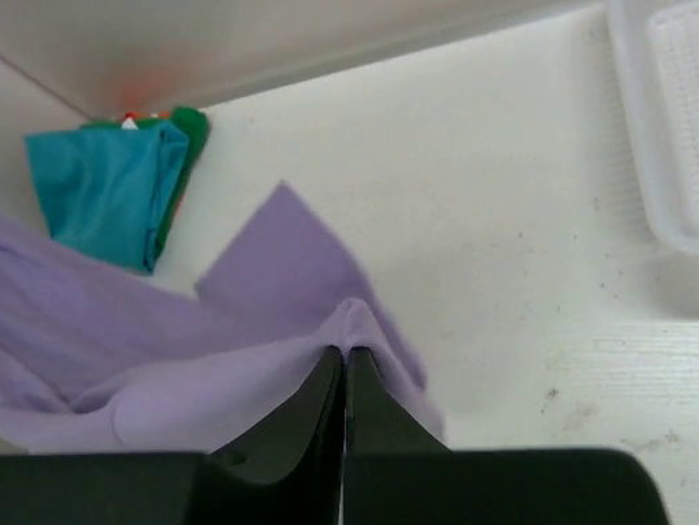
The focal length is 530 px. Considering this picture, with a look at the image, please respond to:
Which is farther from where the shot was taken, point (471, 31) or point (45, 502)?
point (471, 31)

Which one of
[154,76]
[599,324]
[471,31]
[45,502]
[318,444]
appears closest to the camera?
[45,502]

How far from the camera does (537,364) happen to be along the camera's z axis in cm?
47.9

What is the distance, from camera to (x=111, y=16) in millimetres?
748

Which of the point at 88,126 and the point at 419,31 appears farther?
the point at 88,126

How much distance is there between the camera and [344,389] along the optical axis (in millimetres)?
114

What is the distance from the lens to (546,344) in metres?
0.481

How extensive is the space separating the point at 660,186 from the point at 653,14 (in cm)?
24.4

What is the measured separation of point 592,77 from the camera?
55.4cm

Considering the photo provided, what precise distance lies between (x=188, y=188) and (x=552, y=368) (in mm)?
568

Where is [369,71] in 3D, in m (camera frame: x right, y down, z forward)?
(0.027, -0.250, 0.707)

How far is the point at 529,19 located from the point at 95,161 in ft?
2.029

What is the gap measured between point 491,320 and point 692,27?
0.348m

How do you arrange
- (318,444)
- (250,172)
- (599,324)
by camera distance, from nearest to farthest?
(318,444) → (599,324) → (250,172)

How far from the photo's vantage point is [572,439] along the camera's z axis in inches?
17.44

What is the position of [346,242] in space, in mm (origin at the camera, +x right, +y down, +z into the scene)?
(-3, -22, 627)

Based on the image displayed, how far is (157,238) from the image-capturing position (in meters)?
0.761

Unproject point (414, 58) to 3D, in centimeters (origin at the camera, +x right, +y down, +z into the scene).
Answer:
(8.2, -25.6, 67.9)

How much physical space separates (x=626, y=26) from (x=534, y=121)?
0.135 m

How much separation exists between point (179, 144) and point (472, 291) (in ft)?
1.568

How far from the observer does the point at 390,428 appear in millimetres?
86

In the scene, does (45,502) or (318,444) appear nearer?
(45,502)

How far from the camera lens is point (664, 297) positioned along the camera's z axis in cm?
44.9
